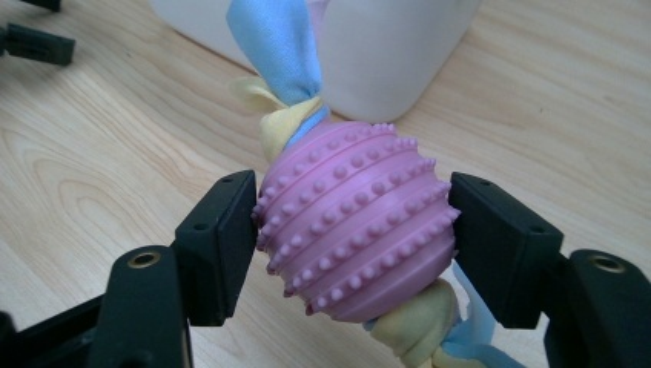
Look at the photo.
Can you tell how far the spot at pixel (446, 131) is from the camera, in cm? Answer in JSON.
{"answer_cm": 23.9}
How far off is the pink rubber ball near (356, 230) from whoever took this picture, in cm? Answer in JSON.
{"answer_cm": 7.7}
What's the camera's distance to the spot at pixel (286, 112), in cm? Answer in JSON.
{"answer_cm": 9.6}
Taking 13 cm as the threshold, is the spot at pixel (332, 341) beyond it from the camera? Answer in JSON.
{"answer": true}
